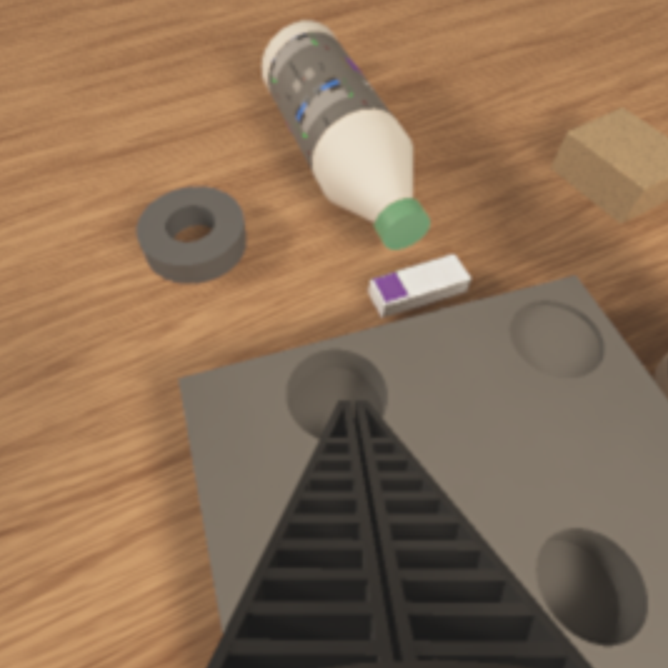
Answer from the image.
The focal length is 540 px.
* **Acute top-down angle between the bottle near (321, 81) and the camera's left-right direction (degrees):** 69
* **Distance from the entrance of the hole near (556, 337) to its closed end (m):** 0.004
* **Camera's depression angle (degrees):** 58
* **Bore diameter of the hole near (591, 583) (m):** 0.041
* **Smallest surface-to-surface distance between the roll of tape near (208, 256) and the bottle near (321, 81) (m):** 0.053
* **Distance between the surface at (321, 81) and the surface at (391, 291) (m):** 0.150
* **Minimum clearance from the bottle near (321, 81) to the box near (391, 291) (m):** 0.013
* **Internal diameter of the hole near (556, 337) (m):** 0.045
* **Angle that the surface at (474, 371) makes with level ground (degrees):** 0
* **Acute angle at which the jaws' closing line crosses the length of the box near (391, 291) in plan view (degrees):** 20
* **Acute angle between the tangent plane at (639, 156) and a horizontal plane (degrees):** 0
